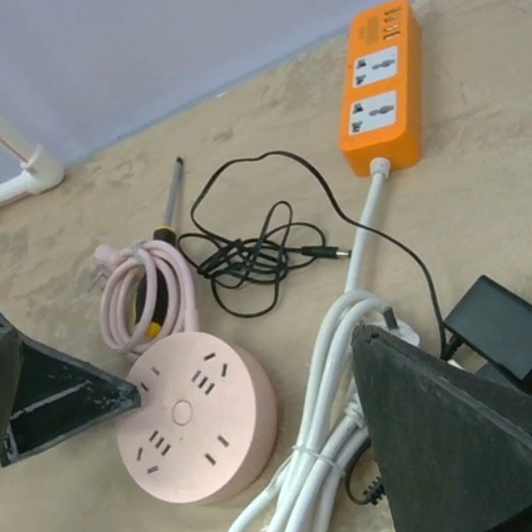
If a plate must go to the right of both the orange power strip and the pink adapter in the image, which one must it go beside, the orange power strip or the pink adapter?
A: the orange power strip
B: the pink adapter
A
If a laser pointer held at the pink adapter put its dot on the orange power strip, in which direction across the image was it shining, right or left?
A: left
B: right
B
